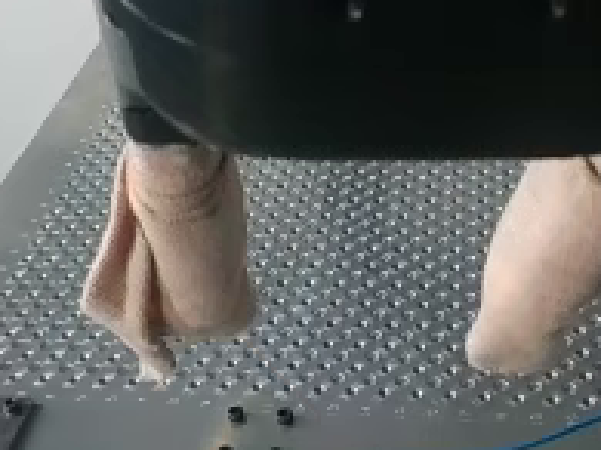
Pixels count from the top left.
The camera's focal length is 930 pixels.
What is the distance between the camera and the spot at pixel (x=60, y=143)?
[A] 850 millimetres [B] 1746 millimetres
Answer:
A
What is the distance between the camera and the spot at pixel (x=32, y=152)?
[A] 1506 millimetres [B] 842 millimetres [C] 263 millimetres [D] 470 millimetres
Answer:
B
What is the distance between the camera and the spot at pixel (x=448, y=334)?
[A] 110 millimetres [B] 606 millimetres [C] 343 millimetres [D] 194 millimetres
Answer:
B
What is the distance between the camera and the spot at pixel (x=568, y=448)?
[A] 242 millimetres [B] 112 millimetres [C] 524 millimetres
Answer:
C
What is the distance between the camera and the spot at pixel (x=587, y=389)?
[A] 557 millimetres [B] 331 millimetres
Answer:
A
What is the distance between the camera and the spot at pixel (x=300, y=420)?
[A] 558 millimetres [B] 1007 millimetres [C] 310 millimetres [D] 1816 millimetres
Answer:
A
